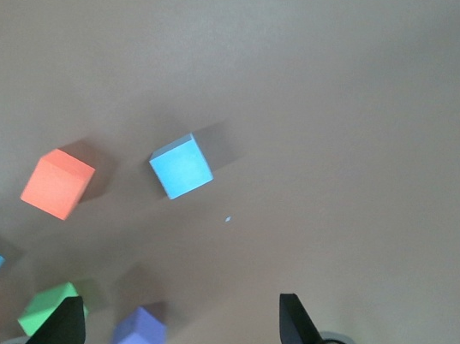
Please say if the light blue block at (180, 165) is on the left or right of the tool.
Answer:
left
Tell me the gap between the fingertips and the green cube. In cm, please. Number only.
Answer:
41.0
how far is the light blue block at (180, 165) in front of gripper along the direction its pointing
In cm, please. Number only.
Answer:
26.1
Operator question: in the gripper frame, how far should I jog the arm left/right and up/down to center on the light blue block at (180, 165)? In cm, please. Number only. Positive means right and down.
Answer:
[-1.7, -4.8]
